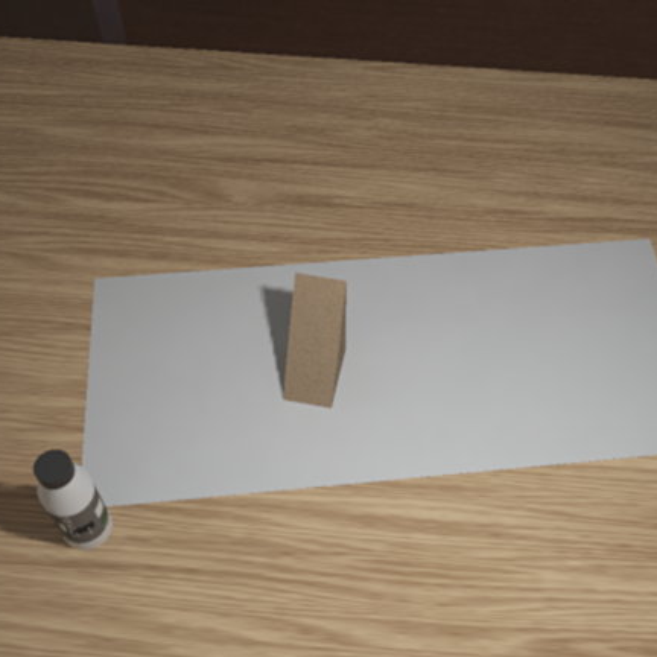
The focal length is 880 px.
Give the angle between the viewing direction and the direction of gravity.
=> 36 deg.
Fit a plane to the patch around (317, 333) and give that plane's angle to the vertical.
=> 33 deg.
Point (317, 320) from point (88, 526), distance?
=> 28.0 cm.
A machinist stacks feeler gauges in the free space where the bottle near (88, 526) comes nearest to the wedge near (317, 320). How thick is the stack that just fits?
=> 19.9 cm.
